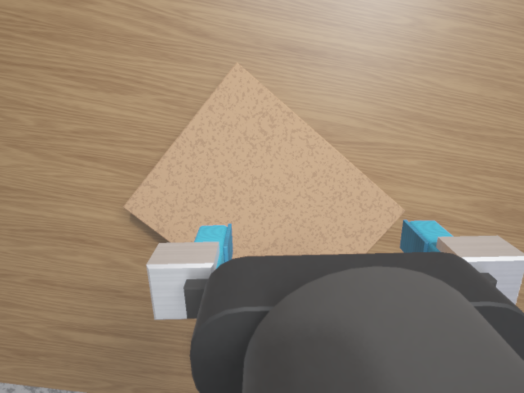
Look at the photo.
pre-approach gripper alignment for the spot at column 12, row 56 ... 8.4 in left, then 3.3 in up
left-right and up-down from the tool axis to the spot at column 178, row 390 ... 4.1 in left, then 8.2 in down
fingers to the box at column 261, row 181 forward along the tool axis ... 4.1 in
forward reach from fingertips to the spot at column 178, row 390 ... 3.9 in
